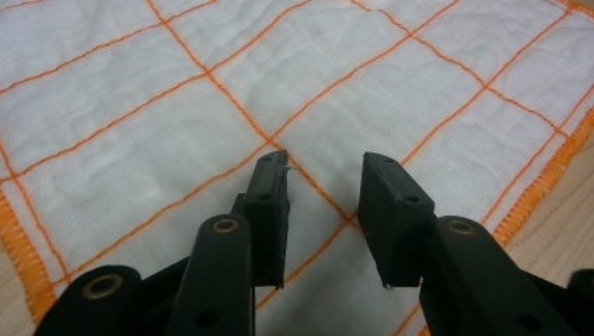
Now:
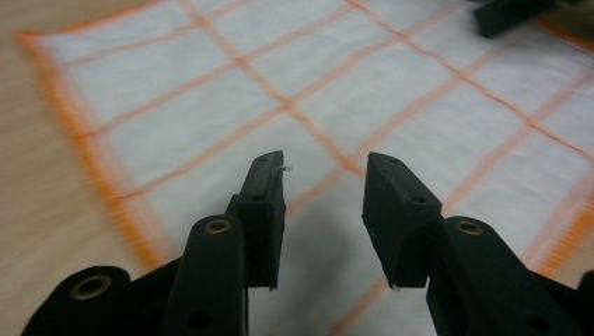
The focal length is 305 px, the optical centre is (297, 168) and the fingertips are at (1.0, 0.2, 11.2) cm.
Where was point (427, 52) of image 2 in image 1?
[372, 9]
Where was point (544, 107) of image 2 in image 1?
[502, 65]
